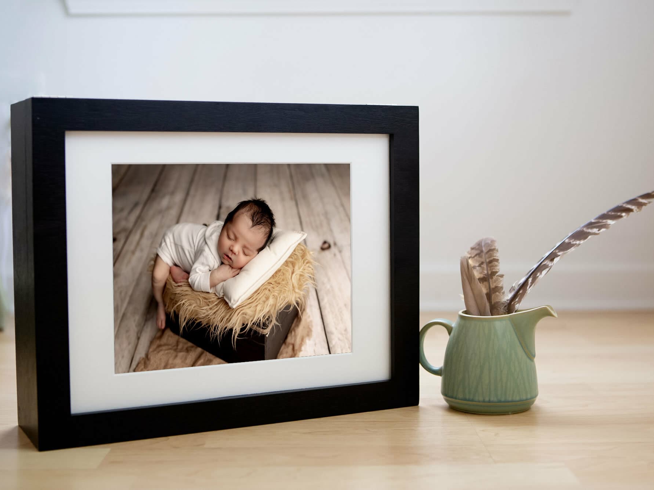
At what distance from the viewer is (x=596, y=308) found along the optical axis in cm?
145

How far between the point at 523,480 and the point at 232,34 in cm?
116

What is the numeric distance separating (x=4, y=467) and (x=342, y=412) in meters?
0.35

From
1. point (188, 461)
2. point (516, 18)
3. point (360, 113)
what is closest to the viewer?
point (188, 461)

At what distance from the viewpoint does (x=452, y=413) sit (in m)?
0.73

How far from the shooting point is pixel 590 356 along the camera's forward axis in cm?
100

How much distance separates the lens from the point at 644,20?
4.67 ft

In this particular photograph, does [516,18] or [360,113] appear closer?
[360,113]

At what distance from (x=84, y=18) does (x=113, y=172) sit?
3.05ft

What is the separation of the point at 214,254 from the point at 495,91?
0.98 metres

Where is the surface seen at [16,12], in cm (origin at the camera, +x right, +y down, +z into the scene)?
(-70, -52, 139)

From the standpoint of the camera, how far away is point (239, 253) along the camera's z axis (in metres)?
0.70

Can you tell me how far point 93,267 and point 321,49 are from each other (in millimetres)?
945

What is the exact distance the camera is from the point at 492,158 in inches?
57.3

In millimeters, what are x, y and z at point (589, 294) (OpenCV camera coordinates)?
(615, 116, 1453)

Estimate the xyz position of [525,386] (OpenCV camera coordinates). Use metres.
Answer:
(0.23, 0.16, 0.72)

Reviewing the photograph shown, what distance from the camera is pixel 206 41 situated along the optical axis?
141cm

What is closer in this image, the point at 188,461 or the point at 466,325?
the point at 188,461

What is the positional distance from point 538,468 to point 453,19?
1117 mm

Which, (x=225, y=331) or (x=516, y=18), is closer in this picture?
(x=225, y=331)

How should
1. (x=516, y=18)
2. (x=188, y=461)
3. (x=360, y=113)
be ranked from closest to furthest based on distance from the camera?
(x=188, y=461)
(x=360, y=113)
(x=516, y=18)

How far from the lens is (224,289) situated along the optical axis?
2.27ft

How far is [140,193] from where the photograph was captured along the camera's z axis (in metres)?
0.67
